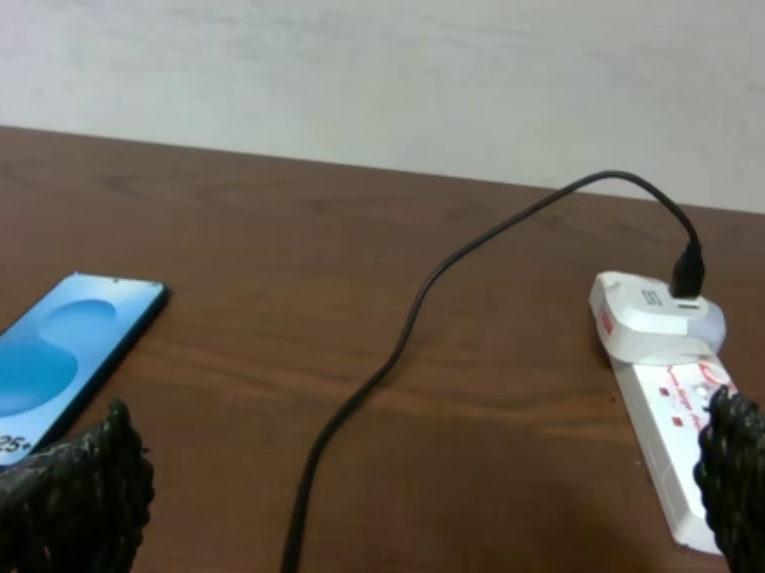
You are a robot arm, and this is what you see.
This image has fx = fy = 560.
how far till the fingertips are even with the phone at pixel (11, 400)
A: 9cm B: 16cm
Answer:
B: 16cm
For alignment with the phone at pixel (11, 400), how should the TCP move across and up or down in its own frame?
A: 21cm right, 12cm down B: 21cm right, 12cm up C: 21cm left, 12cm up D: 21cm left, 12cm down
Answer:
D: 21cm left, 12cm down
